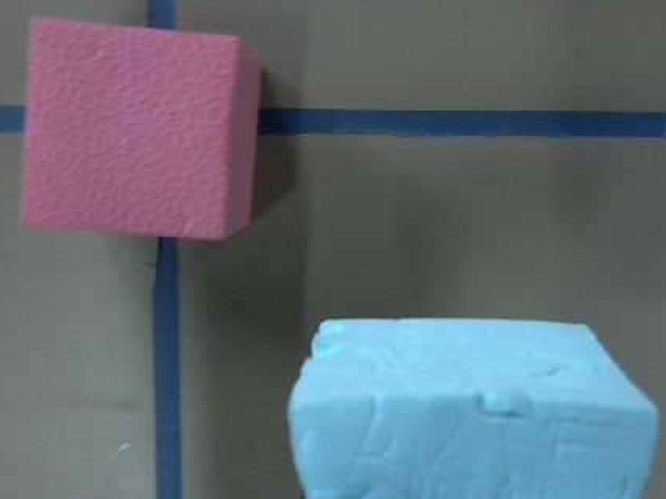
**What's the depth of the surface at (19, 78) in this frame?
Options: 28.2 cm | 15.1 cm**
28.2 cm

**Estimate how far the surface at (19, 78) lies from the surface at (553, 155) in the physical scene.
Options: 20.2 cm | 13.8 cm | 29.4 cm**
20.2 cm

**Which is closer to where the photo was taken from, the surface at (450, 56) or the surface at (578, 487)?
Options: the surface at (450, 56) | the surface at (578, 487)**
the surface at (578, 487)

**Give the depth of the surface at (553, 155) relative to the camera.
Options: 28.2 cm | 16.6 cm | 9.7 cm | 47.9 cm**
28.2 cm

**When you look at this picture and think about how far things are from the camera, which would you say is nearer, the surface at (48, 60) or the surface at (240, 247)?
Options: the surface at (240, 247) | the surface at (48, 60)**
the surface at (48, 60)

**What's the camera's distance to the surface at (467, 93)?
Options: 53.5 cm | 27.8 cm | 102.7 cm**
27.8 cm

